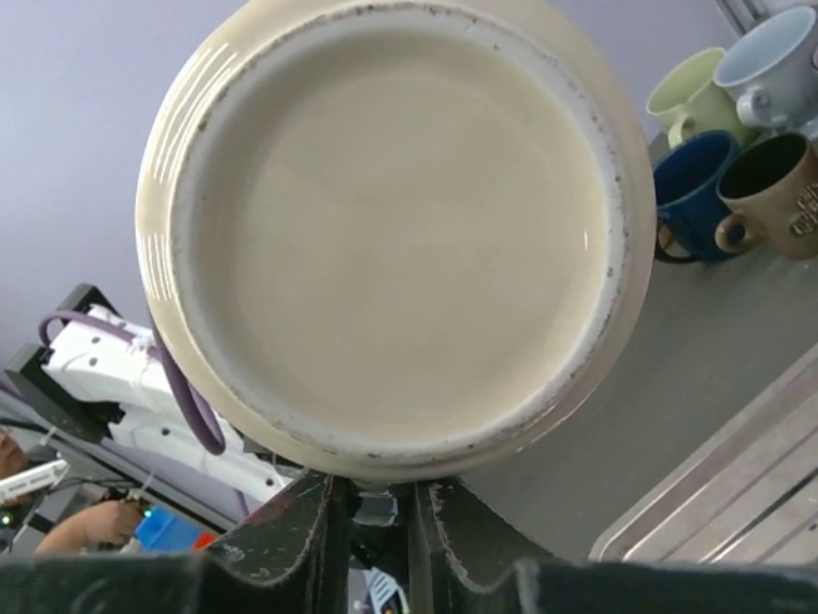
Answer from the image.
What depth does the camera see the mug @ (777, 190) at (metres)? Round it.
About 0.42 meters from the camera.
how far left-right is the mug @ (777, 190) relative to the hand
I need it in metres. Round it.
From here, 0.28 meters to the right.
